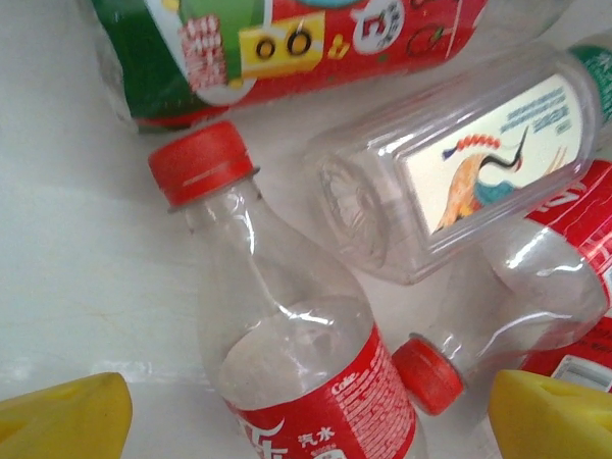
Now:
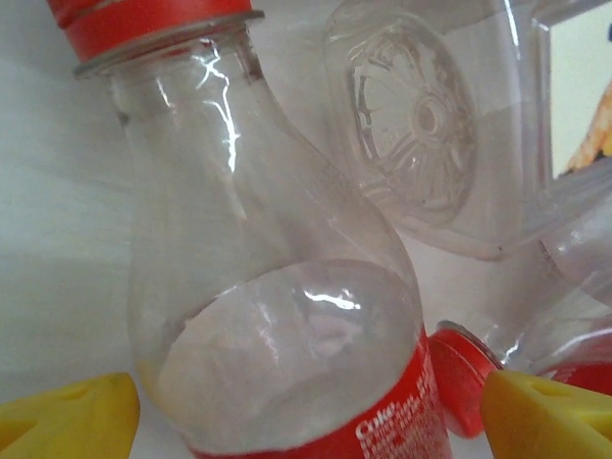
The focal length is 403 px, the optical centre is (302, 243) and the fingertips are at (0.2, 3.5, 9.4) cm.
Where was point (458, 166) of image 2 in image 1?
[381, 231]
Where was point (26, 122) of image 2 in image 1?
[130, 232]
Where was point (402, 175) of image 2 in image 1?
[360, 237]
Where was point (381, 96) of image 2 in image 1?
[340, 189]
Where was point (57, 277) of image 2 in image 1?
[149, 323]
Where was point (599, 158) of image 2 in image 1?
[459, 219]
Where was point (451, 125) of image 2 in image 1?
[375, 208]
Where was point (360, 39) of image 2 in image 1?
[317, 159]
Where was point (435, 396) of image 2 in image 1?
[390, 375]
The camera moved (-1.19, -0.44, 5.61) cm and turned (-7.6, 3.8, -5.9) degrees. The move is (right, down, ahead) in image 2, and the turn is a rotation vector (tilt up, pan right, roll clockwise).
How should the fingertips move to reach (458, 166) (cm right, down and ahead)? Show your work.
In image 1: (381, 231)
Lens distortion: small
Corrected for the turn = (381, 231) rotated by (7.6, -3.8, 5.9) degrees = (358, 184)
Parallax in x = 358 - 458 = -100 px
Pixels from centre = 358 - 302 = 56 px
Depth = (focal length * move right - pixels from centre * move ahead) / parallax = (403 * (-1.19) - 56 * 5.61) / (-100) = (-479.57 - 314.16) / (-100) = -793.73 / (-100) = 7.9 cm
Right of the camera = (x - centre x) * depth / focal length = (458 - 302) * 7.9 / 403 = 3.1 cm
Down from the camera = (y - centre y) * depth / focal length = (166 - 243) * 7.9 / 403 = -1.5 cm
Offset = (right, down, depth) - fingertips = (3.1, -1.5, 7.9) - (0.2, 3.5, 9.4) = (2.9, -5.0, -1.5) cm
Between the fingers? no
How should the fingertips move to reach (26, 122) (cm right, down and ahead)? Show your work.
In image 1: (130, 232)
Lens distortion: small
Corrected for the turn = (130, 232) rotated by (7.6, -3.8, 5.9) degrees = (99, 157)
Parallax in x = 99 - 26 = 73 px
Pixels from centre = 99 - 302 = -203 px
Depth = (focal length * move right - pixels from centre * move ahead) / parallax = (403 * (-1.19) - (-203) * 5.61) / 73 = (-479.57 - (-1138.83)) / 73 = 659.26 / 73 = 9.0 cm
Right of the camera = (x - centre x) * depth / focal length = (26 - 302) * 9.0 / 403 = -6.2 cm
Down from the camera = (y - centre y) * depth / focal length = (122 - 243) * 9.0 / 403 = -2.7 cm
Offset = (right, down, depth) - fingertips = (-6.2, -2.7, 9.0) - (0.2, 3.5, 9.4) = (-6.4, -6.2, -0.4) cm
Between the fingers? no
